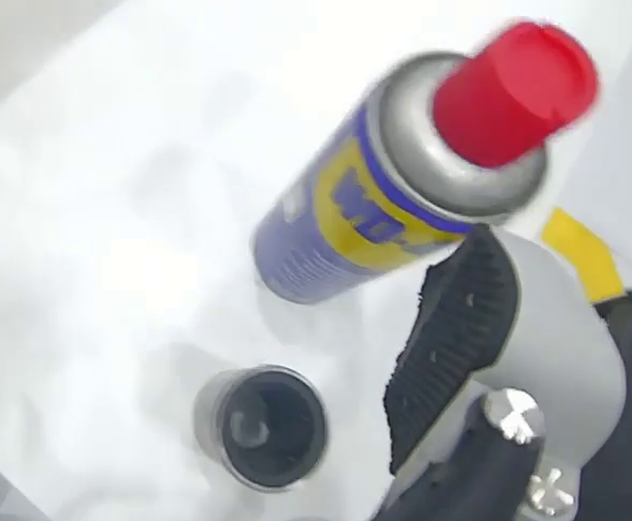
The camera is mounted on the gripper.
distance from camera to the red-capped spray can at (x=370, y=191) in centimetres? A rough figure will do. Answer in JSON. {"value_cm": 18}
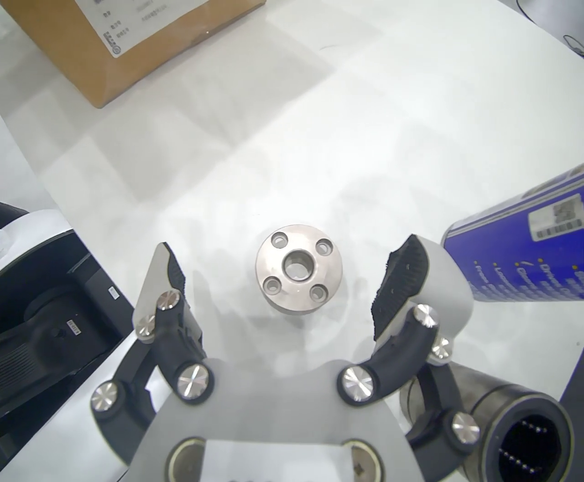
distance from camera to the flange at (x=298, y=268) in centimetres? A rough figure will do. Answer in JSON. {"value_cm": 16}
